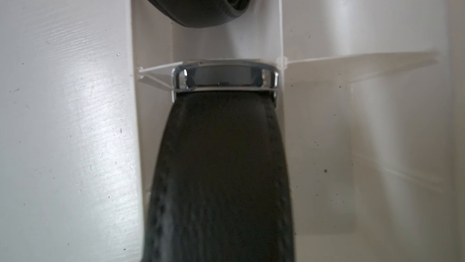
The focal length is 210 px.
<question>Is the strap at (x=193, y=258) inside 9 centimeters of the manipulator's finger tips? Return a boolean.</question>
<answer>True</answer>
